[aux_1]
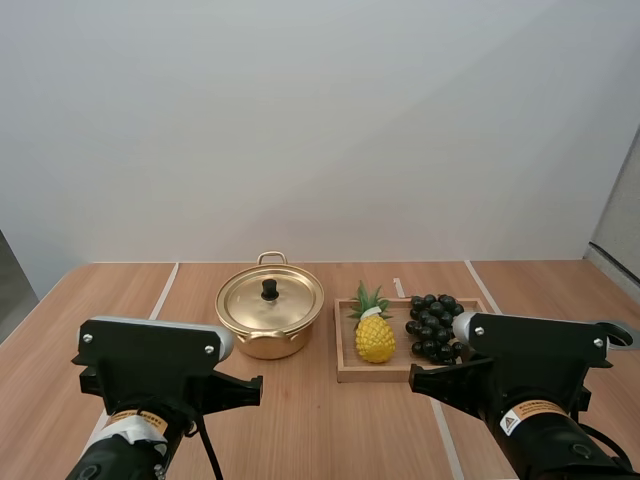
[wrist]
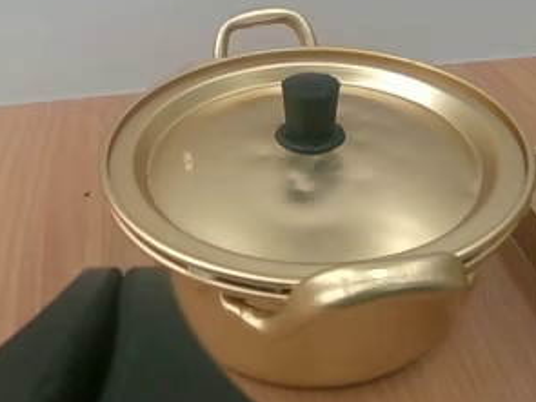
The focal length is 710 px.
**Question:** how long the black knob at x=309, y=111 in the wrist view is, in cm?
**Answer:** It comes to about 3.2 centimeters.

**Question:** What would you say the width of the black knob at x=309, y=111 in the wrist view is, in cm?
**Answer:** It's about 2.1 centimeters across.

